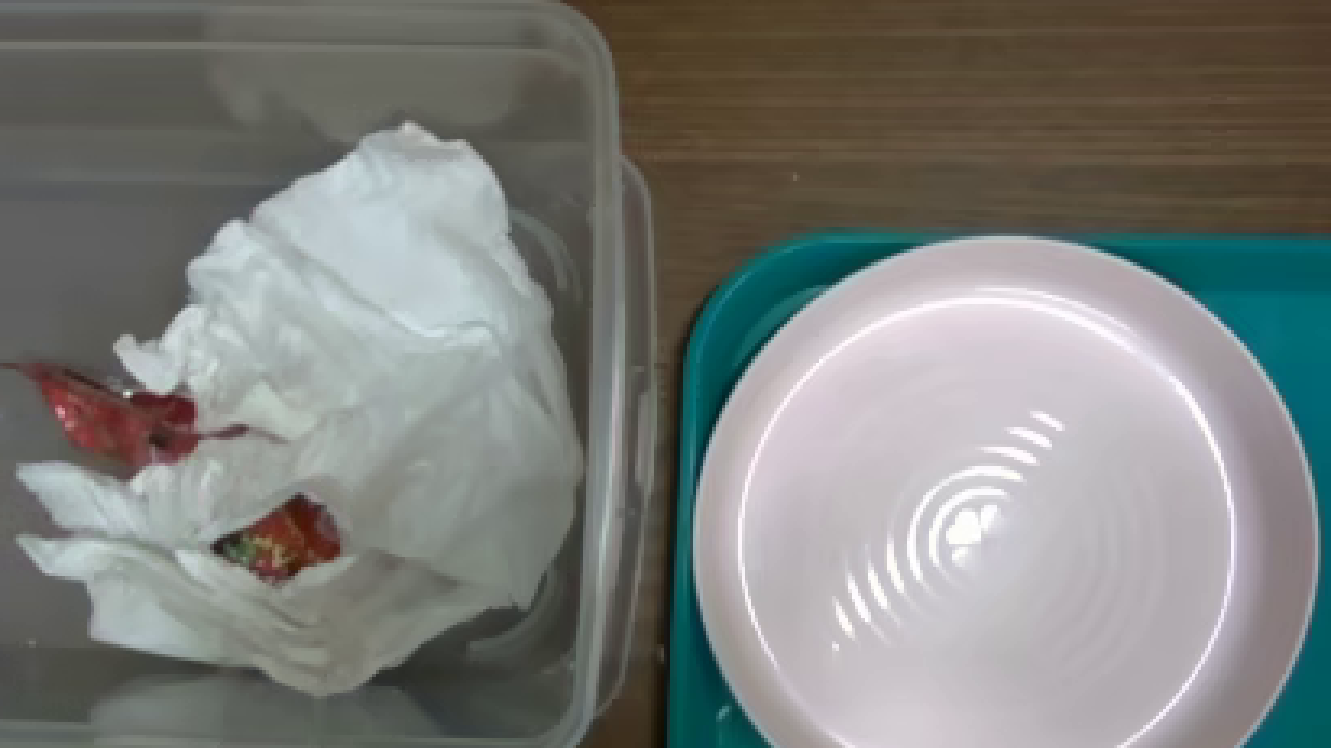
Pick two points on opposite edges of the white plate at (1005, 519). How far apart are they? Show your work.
True size ~ 18.4 cm
Opposite edges: (694, 544), (1316, 544)
Size in pixels = 1316 - 694 = 622 px
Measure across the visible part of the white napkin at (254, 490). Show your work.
True size ~ 16.0 cm
Opposite edges: (91, 594), (549, 306)
Size in pixels = sqrt((549 - 91)**2 + (594 - 306)**2) = 541 px
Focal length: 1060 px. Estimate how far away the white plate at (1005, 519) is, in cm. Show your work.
Depth = focal length * true size / size in pixels = 1060 * 18.4 / 622 = 31.4 cm
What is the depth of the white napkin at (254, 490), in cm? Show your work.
Depth = focal length * true size / size in pixels = 1060 * 16.0 / 541 = 31.3 cm
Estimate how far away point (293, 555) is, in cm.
29.1
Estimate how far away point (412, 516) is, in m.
0.301
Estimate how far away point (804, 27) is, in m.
0.345
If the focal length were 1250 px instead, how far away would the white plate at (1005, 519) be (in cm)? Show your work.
Depth = focal length * true size / size in pixels = 1250 * 18.4 / 622 = 37.0 cm
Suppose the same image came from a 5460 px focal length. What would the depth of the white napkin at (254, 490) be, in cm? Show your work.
Depth = focal length * true size / size in pixels = 5460 * 16.0 / 541 = 161.5 cm
